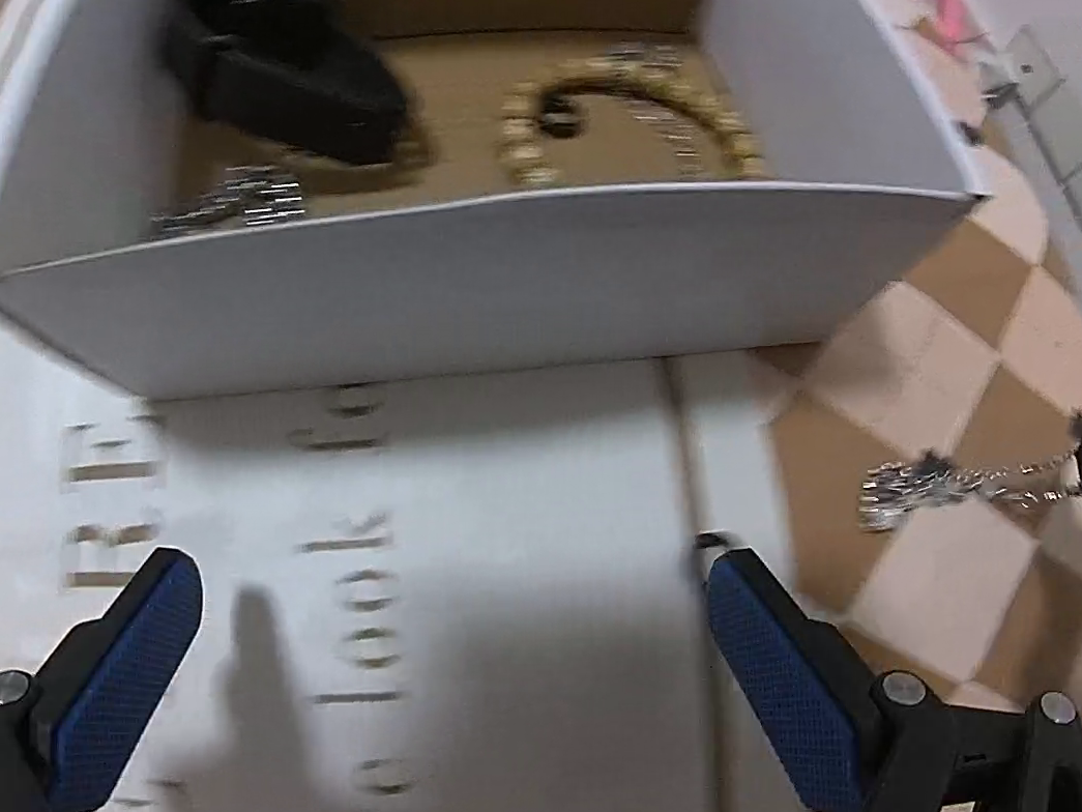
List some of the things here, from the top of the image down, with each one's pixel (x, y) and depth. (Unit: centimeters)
1. silver chain bracelet: [676, 131], 16.7 cm
2. silver chain bracelet: [263, 195], 16.1 cm

